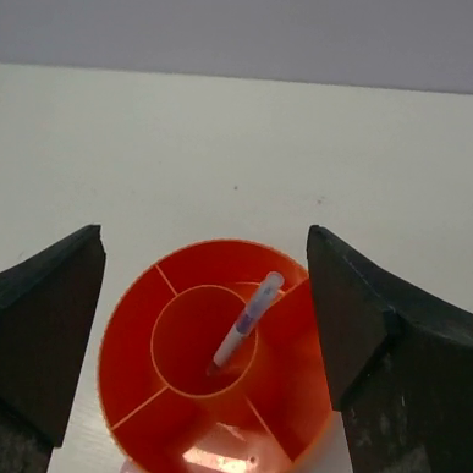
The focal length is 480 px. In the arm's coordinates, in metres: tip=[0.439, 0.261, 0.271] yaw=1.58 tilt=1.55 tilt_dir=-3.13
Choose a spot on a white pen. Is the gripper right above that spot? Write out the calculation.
White pen: pixel (248, 322)
Going straight down, the gripper lands at: (300, 409)
Error right in the image ≈ -0.011 m
Error up in the image ≈ 0.020 m
Image right, in the arm's axes = (cos(yaw), sin(yaw)) = (cos(1.58), sin(1.58)) = (-0.009, 1.000)
Image up, in the arm's axes = (-sin(yaw), cos(yaw)) = (-1.000, -0.009)
Move = error right · image right + error up · image up = -0.011 · (-0.009, 1.000) + 0.020 · (-1.000, -0.009) = (-0.020, -0.011) m
Target = tip + move = (0.439, 0.261) + (-0.020, -0.011) = (0.419, 0.250) m
Length of the move = √((-0.020)² + (-0.011)²) = 0.023 m
Lined up (within 0.02 m)? 0.023 ≥ 0.02, so no
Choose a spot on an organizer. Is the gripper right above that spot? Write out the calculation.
Organizer: pixel (132, 358)
Going straight down, the gripper lands at: (300, 409)
Error right in the image ≈ -0.100 m
Error up in the image ≈ 0.025 m
Image right, in the arm's axes = (cos(yaw), sin(yaw)) = (cos(1.58), sin(1.58)) = (-0.009, 1.000)
Image up, in the arm's axes = (-sin(yaw), cos(yaw)) = (-1.000, -0.009)
Move = error right · image right + error up · image up = -0.100 · (-0.009, 1.000) + 0.025 · (-1.000, -0.009) = (-0.024, -0.100) m
Target = tip + move = (0.439, 0.261) + (-0.024, -0.100) = (0.415, 0.161) m
Length of the move = √((-0.024)² + (-0.100)²) = 0.103 m
Lined up (within 0.02 m)? 0.103 ≥ 0.02, so no
